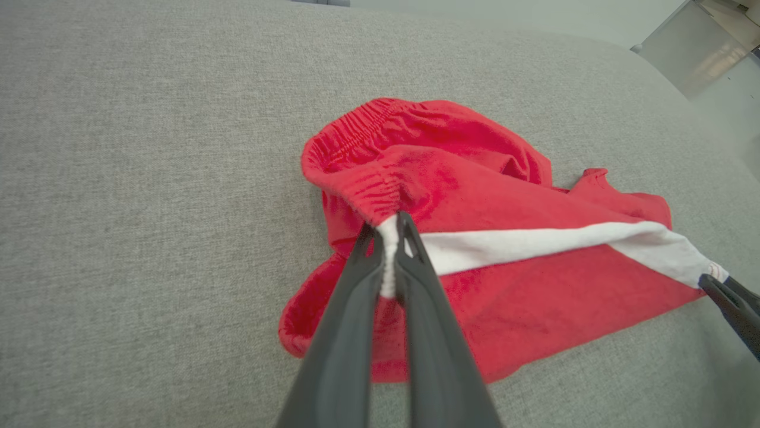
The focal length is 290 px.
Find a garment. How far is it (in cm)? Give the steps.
Pixel: (566, 280)
Edge pixels: (493, 380), (524, 141)
Span in the image = sqrt((524 - 493)^2 + (380 - 141)^2) = 241 px
True span ≈ 13.9 cm
Depth = focal length * true span / span in the image = 290 * 13.9 / 241 = 16.7 cm
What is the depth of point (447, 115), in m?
0.17
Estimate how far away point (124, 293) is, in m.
0.12
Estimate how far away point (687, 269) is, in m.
0.19
